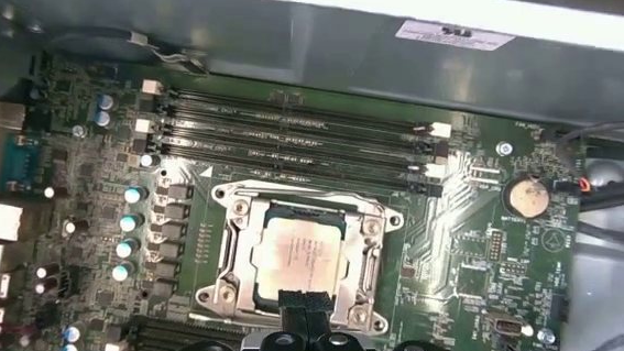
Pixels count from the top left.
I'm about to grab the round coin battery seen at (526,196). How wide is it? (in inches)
My estimate is 0.9 inches.
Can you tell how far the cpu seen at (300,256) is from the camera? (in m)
0.227 metres or so.
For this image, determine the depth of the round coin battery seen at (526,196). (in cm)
Estimated at 22.7 centimetres.
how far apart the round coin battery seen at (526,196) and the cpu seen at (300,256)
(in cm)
That's roughly 12.3 centimetres.
